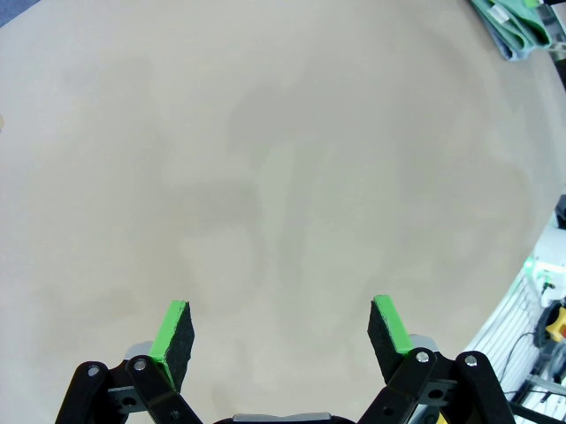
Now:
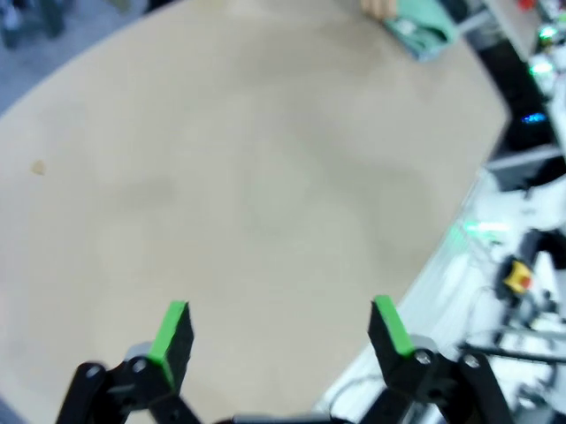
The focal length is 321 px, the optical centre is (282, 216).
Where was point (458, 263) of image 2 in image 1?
[507, 300]
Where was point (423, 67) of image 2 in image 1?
[513, 68]
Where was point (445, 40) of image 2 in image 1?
[543, 41]
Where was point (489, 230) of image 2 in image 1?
[544, 270]
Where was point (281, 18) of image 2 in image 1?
out of view
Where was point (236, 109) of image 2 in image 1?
[287, 68]
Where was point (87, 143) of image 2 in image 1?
[60, 93]
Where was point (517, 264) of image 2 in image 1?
[563, 312]
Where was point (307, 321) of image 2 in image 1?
[341, 382]
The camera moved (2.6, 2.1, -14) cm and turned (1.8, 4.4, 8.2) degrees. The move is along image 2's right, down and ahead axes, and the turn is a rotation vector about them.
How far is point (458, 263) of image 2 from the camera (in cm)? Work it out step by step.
Match in image 1: (507, 300)
Lens distortion: too large to triangulate
Estimated depth ≈ 76.2 cm
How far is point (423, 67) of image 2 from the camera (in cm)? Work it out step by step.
Match in image 1: (513, 68)
Lens distortion: too large to triangulate
Estimated depth ≈ 57.7 cm
